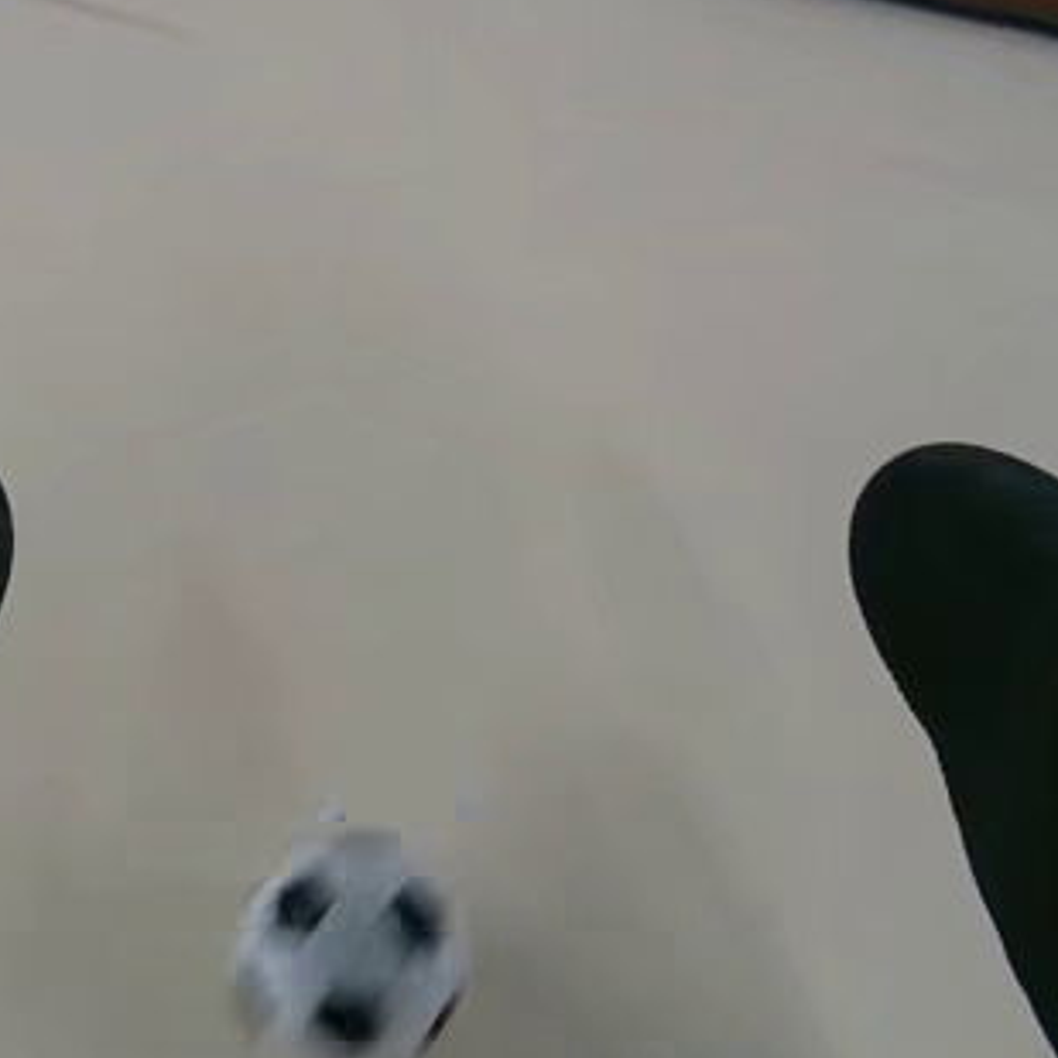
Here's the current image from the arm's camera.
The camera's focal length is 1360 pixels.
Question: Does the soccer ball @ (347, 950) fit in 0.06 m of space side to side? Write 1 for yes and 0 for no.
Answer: 1

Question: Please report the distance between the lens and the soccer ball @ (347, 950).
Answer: 143 mm

